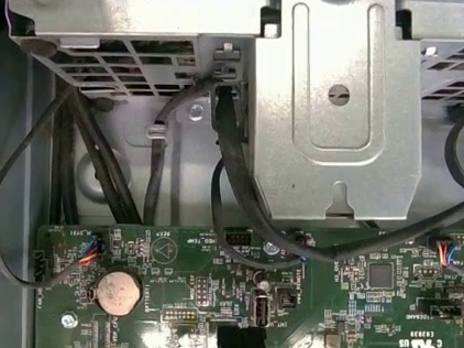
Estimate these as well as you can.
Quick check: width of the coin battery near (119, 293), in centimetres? 1.9 centimetres
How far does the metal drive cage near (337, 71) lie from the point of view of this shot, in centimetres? 12.5 centimetres
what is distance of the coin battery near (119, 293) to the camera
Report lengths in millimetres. 198 millimetres
